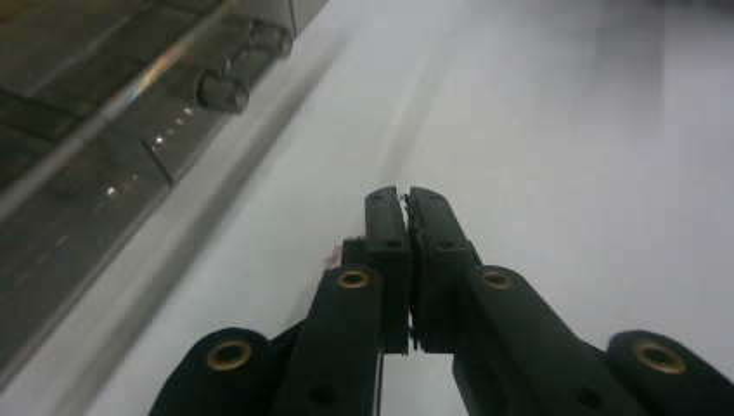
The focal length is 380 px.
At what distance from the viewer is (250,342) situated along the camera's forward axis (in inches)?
2.24

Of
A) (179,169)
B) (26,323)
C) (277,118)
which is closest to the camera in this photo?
(26,323)

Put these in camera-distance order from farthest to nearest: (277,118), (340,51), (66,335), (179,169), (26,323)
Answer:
(340,51) → (277,118) → (66,335) → (179,169) → (26,323)

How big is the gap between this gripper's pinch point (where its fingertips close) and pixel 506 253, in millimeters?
77

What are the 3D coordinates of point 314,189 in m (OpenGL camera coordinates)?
(-0.026, 0.009, -0.186)

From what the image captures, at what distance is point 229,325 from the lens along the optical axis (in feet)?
0.49

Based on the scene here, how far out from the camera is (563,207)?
180mm

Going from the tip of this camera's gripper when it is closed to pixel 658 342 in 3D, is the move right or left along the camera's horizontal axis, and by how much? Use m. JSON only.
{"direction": "right", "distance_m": 0.034}

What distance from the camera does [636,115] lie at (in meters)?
0.21

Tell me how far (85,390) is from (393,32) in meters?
0.26

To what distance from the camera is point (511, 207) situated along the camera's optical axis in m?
0.18

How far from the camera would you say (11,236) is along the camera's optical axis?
6.9 centimetres

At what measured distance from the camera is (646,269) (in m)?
0.16

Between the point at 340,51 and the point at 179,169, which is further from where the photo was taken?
the point at 340,51

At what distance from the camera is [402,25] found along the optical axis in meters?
0.27

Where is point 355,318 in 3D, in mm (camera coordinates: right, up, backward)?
(-2, -18, -60)

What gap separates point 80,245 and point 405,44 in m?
0.23

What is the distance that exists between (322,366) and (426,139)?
6.65 inches

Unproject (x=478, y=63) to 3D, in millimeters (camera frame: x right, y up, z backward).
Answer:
(72, 93, -240)

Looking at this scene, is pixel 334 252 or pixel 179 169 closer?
pixel 179 169

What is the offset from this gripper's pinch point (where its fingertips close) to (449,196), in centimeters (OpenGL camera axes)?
(3.0, 0.8, -7.2)

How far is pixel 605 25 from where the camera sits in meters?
0.26

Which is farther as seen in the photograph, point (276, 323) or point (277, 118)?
point (277, 118)

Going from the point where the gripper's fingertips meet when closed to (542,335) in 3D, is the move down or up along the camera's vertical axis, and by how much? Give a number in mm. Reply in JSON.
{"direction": "down", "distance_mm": 17}

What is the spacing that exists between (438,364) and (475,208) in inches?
2.91

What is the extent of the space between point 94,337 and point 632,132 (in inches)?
10.90

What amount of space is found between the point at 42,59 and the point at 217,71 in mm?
71
